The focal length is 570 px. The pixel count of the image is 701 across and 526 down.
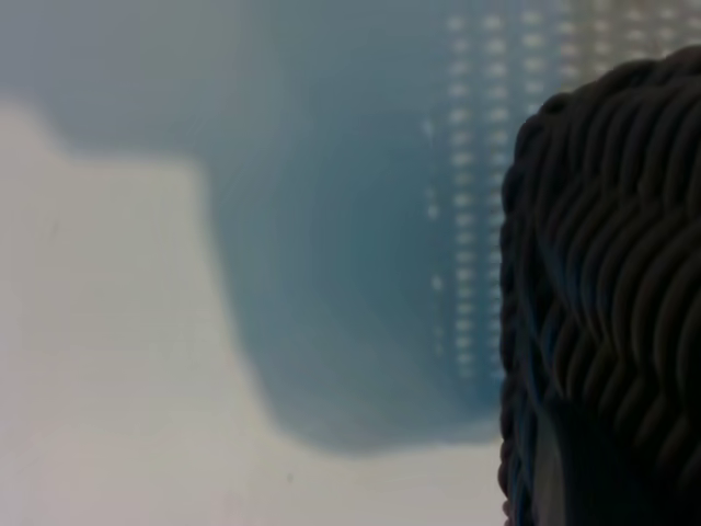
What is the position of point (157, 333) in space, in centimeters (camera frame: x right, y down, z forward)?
(-4.8, 2.1, 13.7)

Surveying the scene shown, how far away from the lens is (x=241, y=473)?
0.161m

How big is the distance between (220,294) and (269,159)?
0.035 m

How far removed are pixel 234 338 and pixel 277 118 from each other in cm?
5.6

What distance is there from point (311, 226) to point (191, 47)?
1.86 inches

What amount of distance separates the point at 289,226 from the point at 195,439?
0.212ft

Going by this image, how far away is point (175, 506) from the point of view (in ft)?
0.522

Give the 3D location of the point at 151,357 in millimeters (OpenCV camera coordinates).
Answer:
(-50, 27, 139)

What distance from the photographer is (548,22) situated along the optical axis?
5.09 inches

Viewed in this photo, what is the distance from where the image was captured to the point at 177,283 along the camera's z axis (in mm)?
133

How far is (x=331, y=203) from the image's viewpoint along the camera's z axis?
0.446ft

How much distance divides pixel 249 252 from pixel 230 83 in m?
0.039

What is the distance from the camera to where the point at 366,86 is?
124 mm

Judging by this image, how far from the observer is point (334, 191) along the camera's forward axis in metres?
0.135

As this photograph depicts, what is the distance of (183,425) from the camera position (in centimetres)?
15.0

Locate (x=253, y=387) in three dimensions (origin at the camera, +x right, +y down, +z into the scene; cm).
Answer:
(-2.8, 3.7, 15.1)

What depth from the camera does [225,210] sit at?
0.130 meters

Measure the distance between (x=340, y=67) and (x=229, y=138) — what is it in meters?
0.028
